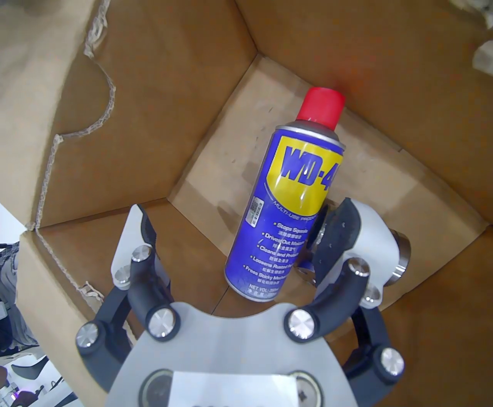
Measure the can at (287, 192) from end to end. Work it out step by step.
Actual span ≈ 18.8 cm
Edge pixels: (242, 295), (332, 90)
Apparent span = √((332 − 242)² + (295 − 90)²) = 224 px
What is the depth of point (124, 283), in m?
0.078
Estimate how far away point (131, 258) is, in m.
0.083
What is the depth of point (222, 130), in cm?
21.8
